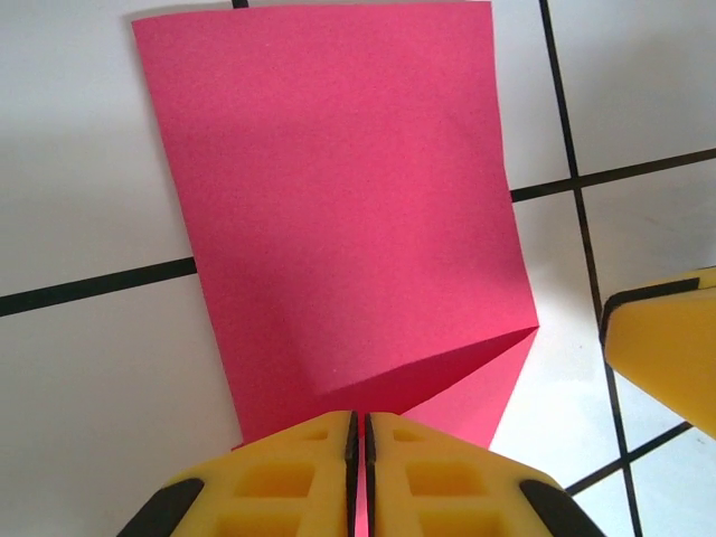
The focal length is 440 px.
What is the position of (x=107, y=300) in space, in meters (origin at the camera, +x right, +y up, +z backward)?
(-0.055, -0.006, -0.097)

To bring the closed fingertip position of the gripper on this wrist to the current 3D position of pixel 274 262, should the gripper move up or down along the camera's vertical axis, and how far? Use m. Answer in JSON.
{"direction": "up", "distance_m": 0.036}

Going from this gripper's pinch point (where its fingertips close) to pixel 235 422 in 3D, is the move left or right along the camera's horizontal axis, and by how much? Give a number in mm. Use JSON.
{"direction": "left", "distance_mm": 31}

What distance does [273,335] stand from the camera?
4.35 inches

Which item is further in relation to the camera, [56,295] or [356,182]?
[356,182]

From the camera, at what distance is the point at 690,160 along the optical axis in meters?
0.172

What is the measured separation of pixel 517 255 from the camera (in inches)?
5.48

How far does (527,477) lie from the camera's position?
6.4cm

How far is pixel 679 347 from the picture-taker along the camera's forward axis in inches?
3.39

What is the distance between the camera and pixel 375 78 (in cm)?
12.1

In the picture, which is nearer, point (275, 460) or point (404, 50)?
point (275, 460)

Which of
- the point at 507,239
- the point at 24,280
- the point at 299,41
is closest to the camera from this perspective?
the point at 24,280

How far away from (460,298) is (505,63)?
76mm

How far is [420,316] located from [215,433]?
6.2 cm

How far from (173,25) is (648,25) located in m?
0.167

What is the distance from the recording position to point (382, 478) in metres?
0.065

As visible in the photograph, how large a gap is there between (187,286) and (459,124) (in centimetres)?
8.9

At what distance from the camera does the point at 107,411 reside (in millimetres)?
97

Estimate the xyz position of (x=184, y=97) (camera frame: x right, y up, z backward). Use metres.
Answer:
(-0.040, 0.041, -0.103)

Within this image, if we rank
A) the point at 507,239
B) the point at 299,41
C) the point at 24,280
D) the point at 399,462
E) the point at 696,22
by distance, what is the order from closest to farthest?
the point at 399,462
the point at 24,280
the point at 299,41
the point at 507,239
the point at 696,22

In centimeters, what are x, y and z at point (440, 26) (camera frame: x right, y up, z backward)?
(2.5, 7.2, -12.9)

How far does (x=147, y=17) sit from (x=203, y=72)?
16mm

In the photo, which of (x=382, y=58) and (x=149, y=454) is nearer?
(x=149, y=454)

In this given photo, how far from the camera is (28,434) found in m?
0.092

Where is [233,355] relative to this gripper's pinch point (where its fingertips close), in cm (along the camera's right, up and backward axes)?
(-3.1, 1.4, -1.3)

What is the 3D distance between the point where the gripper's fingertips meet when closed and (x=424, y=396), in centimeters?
3.7

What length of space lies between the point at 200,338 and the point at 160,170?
4.0cm
